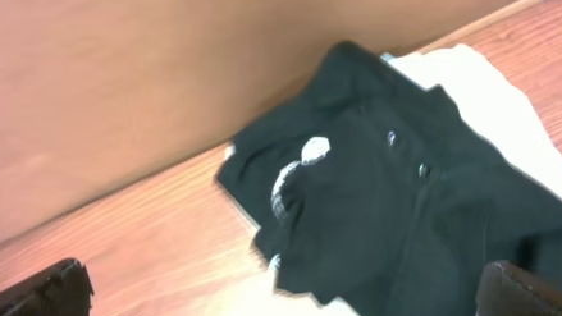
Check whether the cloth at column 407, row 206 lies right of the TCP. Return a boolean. true
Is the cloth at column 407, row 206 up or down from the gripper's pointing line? down
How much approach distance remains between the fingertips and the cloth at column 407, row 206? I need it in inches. 7.8 in
